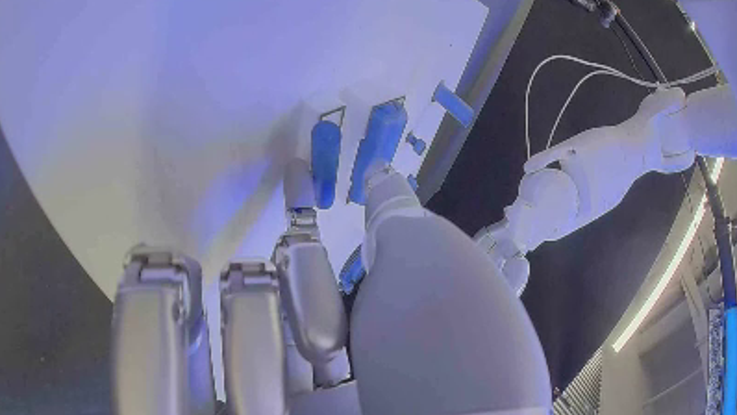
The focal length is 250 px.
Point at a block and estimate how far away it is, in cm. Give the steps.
Position in the image: (376, 149)
Edge pixels: (359, 144), (393, 156)
Apparent size = sqrt((393 - 359)**2 + (156 - 144)**2) = 36 px
Physical size ~ 2.3 cm
Distance = focal length * physical size / apparent size = 250 * 2.3 / 36 = 16.0 cm
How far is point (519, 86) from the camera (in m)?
0.548
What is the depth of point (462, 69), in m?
0.273
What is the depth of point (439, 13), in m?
0.159
